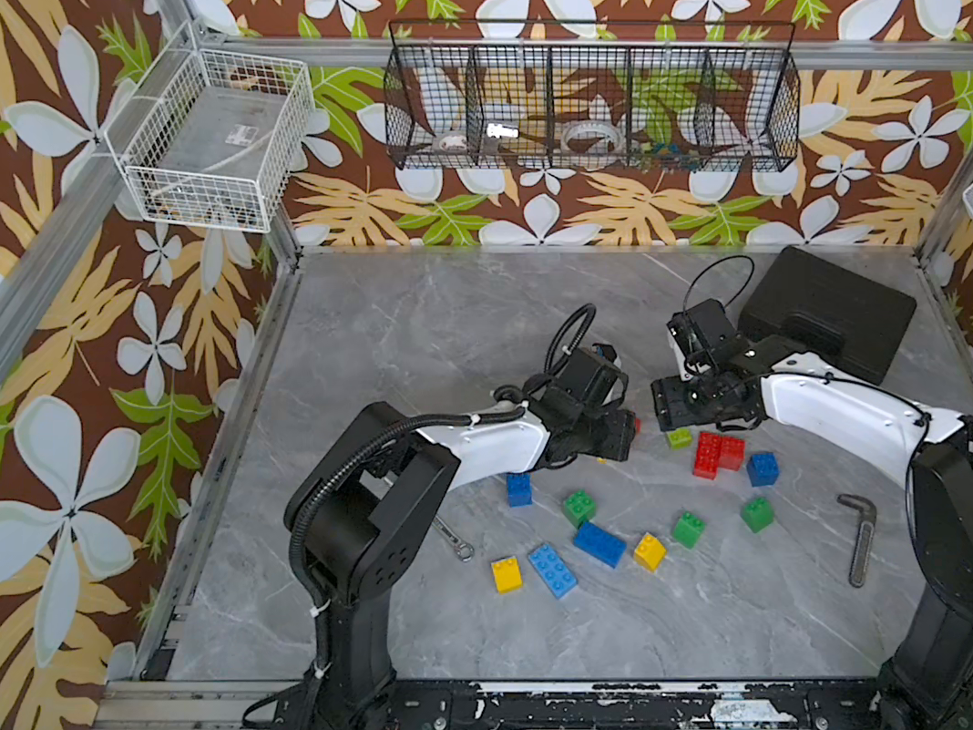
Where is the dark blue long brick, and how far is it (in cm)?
(609, 548), 87.6 cm
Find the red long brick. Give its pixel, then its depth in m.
(714, 454), 0.949 m
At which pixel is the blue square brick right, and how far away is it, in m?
(764, 467), 0.929 m
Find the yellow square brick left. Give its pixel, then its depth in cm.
(507, 575), 84.7 cm
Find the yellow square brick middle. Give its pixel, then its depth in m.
(650, 554), 0.867 m
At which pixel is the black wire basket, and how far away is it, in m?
(589, 96), 0.996 m
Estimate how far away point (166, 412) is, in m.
0.906
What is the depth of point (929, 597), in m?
0.568
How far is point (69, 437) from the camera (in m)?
0.731
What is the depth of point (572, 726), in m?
0.763
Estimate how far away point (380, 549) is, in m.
0.491
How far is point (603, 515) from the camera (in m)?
0.918
